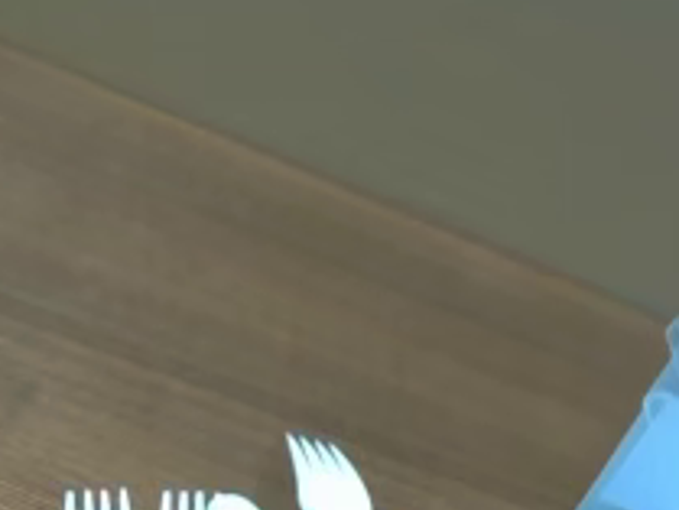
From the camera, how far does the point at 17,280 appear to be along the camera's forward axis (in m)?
0.420

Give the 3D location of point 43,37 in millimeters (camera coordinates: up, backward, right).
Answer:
(128, -606, -174)

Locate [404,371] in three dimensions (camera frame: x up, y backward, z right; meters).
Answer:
(-0.053, -0.485, 0.028)

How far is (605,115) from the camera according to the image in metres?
0.598

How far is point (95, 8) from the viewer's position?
595mm

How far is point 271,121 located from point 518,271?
0.548ft

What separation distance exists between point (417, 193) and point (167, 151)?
15.1 centimetres

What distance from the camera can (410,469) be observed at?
0.425 m

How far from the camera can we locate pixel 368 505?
0.387 metres

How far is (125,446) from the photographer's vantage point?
0.368 metres

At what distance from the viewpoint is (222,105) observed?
616mm

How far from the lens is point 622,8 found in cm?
57.1

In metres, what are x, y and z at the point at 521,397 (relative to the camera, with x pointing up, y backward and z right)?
(-0.068, -0.508, 0.083)

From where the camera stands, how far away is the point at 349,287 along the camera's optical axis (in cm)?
53.2

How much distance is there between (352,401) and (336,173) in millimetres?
210

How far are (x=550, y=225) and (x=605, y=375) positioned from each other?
106 mm
